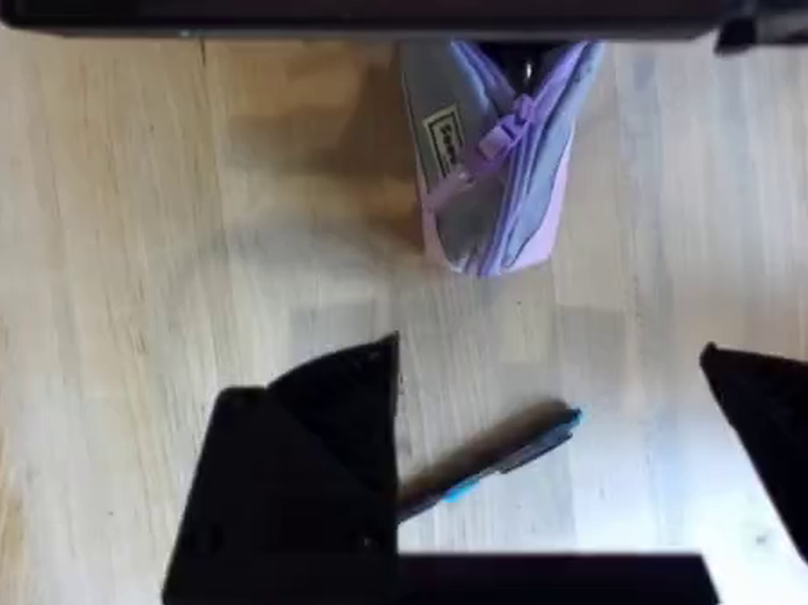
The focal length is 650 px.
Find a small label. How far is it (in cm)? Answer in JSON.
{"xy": [446, 128], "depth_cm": 31.5}
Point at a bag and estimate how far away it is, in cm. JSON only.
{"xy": [492, 128], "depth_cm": 28.1}
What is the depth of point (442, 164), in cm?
32.6
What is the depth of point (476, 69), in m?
0.285
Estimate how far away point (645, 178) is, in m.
0.374
